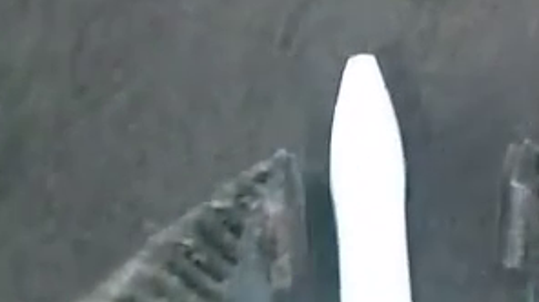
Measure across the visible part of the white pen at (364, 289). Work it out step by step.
True span ~ 1.1 cm
Endpoints: (339, 291), (410, 287)
Span in the image = sqrt((410 - 339)**2 + (291 - 287)**2) = 71 px
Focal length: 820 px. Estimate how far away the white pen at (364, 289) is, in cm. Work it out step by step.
Depth = focal length * true span / span in the image = 820 * 1.1 / 71 = 12.7 cm
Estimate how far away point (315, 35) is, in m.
0.13
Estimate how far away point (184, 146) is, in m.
0.13
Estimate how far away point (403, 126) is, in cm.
13.3
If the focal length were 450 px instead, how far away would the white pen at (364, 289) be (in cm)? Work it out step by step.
Depth = focal length * true span / span in the image = 450 * 1.1 / 71 = 7.0 cm
